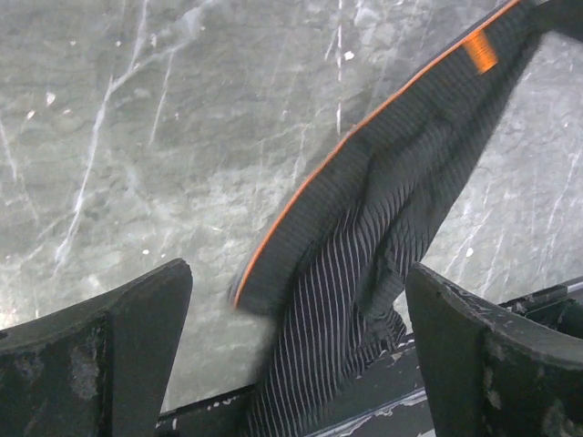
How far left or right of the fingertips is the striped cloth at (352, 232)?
right by 3.7 cm
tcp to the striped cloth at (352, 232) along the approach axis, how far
11.6 cm
